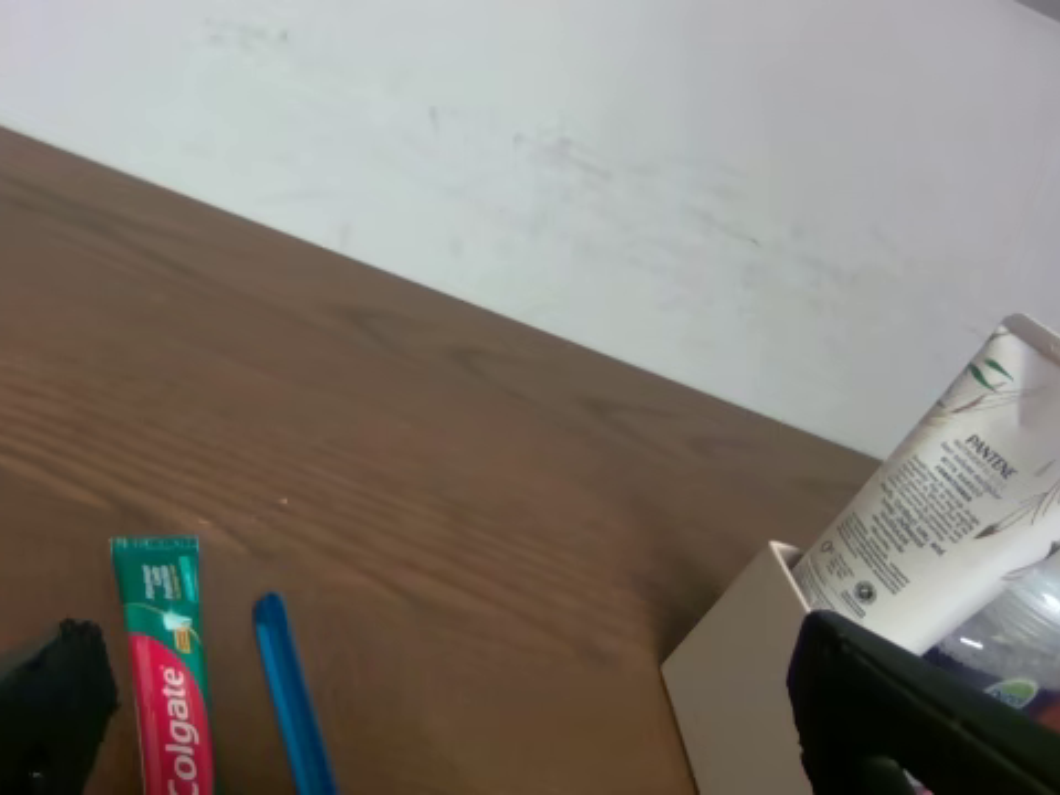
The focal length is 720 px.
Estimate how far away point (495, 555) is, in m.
0.377
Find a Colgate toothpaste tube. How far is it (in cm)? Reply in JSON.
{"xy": [155, 562], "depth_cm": 28.3}
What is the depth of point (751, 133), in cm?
54.5
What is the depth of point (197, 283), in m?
0.487
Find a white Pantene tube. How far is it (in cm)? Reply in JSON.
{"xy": [1010, 471], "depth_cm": 24.2}
